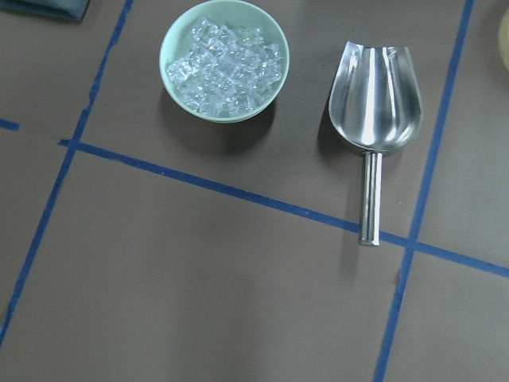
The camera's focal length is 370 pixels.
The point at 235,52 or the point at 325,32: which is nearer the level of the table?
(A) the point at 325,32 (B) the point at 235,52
A
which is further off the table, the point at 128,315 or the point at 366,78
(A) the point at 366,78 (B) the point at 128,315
A
